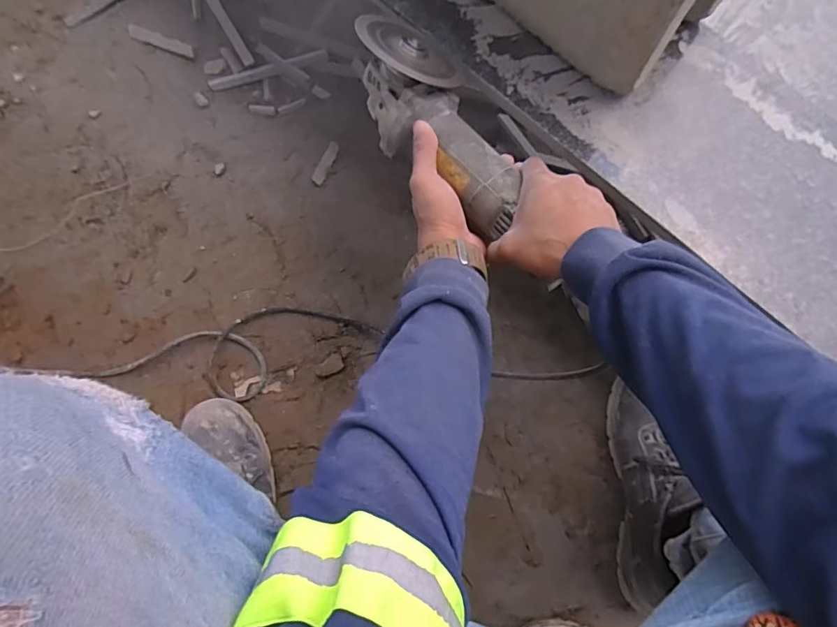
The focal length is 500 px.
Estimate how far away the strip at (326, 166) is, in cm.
73.5
